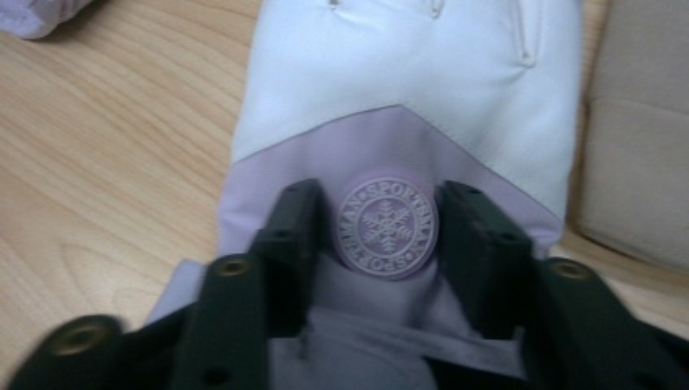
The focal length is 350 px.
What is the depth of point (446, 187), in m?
0.092
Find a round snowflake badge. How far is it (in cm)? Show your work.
Pixel: (387, 225)
Edges: (337, 226), (436, 226)
Apparent size = 436 - 337 = 99 px
Real size ≈ 2.5 cm
Depth = focal length * real size / apparent size = 350 * 2.5 / 99 = 8.8 cm
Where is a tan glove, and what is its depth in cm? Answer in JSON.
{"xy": [634, 147], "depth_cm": 11.8}
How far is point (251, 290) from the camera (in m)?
0.060
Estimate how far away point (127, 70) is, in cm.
16.5
